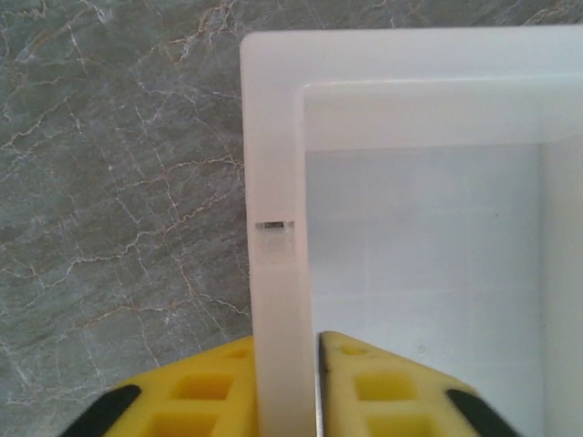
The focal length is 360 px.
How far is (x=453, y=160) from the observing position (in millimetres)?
137

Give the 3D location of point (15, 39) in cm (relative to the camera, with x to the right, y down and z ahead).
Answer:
(-10.1, -6.7, 13.2)

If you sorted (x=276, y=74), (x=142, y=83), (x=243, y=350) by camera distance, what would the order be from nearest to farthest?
1. (x=276, y=74)
2. (x=243, y=350)
3. (x=142, y=83)

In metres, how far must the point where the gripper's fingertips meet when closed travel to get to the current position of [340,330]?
0.051

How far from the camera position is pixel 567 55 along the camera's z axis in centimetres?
6.2

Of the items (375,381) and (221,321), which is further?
(221,321)

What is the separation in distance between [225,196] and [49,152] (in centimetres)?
6.9

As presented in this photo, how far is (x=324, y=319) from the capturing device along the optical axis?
13.9 centimetres

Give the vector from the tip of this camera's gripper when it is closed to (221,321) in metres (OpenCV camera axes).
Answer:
(-0.027, 0.005, 0.046)

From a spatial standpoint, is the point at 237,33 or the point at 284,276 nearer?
the point at 284,276

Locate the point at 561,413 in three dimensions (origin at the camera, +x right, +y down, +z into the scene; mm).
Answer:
(108, 77, 141)

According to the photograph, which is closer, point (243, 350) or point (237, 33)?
point (243, 350)

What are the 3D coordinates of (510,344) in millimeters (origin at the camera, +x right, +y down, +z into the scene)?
(90, 50, 142)

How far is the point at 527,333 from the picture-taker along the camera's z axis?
0.467 feet

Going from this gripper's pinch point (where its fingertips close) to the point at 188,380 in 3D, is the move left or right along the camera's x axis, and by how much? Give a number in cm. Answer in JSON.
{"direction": "left", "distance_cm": 2.1}

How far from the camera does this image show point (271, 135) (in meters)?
0.061

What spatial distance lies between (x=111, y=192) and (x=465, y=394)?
0.426 ft

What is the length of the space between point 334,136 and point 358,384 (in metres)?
0.075

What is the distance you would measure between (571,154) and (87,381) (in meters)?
0.202

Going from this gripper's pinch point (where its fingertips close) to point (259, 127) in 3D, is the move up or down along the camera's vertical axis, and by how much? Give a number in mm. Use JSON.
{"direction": "up", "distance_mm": 50}

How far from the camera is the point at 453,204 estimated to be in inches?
5.45

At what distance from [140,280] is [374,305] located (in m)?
0.091

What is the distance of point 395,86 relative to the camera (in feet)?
0.204

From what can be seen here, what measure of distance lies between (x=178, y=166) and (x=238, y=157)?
2.3 centimetres

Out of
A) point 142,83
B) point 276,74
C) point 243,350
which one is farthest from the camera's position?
point 142,83

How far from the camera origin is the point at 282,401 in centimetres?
6.2

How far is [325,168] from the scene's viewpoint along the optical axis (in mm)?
136
